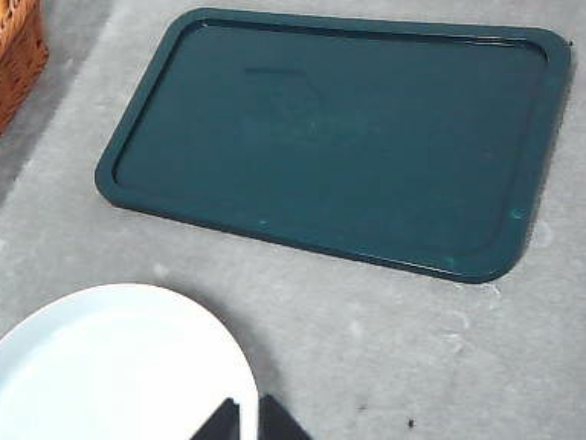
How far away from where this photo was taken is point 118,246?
42.0 centimetres

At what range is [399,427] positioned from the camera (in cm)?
32.8

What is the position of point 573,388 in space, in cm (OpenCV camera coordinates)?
(12.7, 7.7, 31.9)

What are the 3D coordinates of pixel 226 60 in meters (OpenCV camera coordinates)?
(-0.045, -0.108, 0.469)

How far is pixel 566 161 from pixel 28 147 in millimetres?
349

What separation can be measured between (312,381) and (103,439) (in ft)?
0.379

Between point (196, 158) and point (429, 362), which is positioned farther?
point (196, 158)

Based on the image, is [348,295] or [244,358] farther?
[348,295]

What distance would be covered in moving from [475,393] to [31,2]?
374 millimetres

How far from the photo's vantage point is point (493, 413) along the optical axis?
0.322 meters

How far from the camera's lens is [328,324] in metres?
0.362

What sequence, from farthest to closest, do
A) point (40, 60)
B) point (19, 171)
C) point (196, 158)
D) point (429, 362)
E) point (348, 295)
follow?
point (40, 60), point (19, 171), point (196, 158), point (348, 295), point (429, 362)

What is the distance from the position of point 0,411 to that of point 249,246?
16.9 cm

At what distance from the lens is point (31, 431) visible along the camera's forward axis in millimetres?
366

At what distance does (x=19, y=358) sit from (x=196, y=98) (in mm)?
200

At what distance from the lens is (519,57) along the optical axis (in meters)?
0.410

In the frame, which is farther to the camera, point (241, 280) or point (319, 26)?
point (319, 26)

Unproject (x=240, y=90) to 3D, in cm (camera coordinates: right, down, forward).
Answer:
(-3.5, -8.4, 45.3)

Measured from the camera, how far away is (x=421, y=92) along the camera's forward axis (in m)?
0.416

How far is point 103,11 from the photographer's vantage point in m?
0.533

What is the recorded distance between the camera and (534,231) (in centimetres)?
36.1

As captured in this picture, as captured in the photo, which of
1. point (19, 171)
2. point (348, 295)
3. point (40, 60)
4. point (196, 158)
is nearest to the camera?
point (348, 295)

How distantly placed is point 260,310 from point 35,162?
20.9cm
